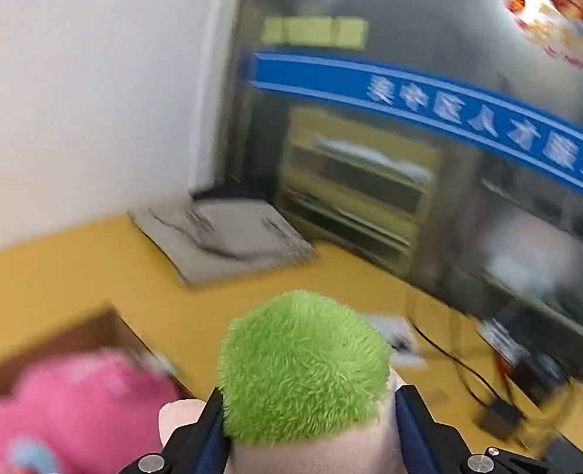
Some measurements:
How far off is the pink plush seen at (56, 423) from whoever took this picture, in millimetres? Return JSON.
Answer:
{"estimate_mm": 220}
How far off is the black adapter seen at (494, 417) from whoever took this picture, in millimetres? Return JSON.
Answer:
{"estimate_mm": 390}
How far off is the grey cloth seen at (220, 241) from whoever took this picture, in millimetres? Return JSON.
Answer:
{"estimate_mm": 680}
